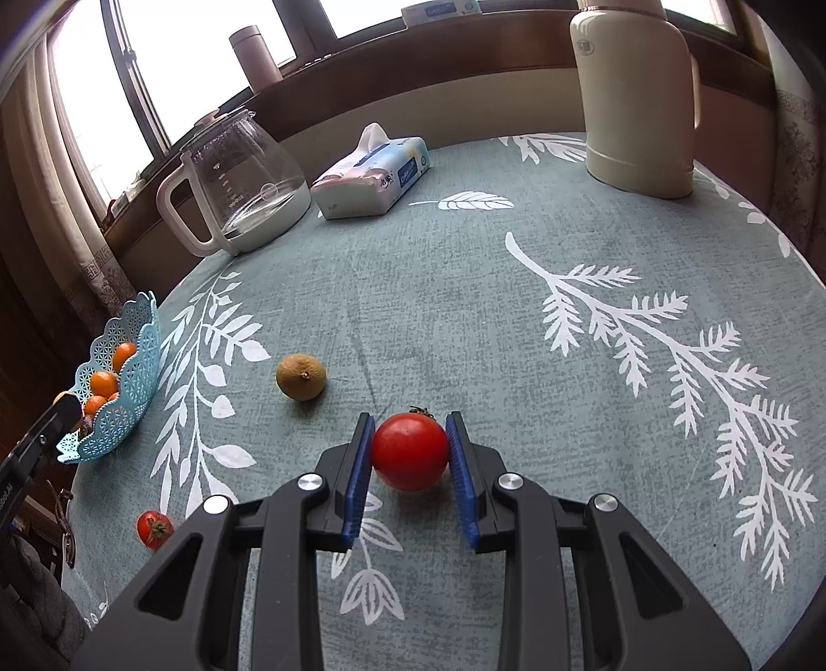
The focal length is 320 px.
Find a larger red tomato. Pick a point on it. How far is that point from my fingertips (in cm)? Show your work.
Where the fingertips would meet: pixel (413, 428), depth ≈ 12.9 cm
Larger red tomato: pixel (411, 450), depth ≈ 10.4 cm
Forward = object depth - fingertip depth = 10.4 - 12.9 = -2.5 cm
Right of the fingertips ≈ -0.1 cm
Down from the fingertips ≈ 0.1 cm
Straight-line distance = √(forward² + right² + down²) = √((-2.5)² + (-0.1)² + 0.1²) = 2.5 cm
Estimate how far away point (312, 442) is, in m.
0.16
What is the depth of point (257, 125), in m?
0.32
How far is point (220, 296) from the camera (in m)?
0.31
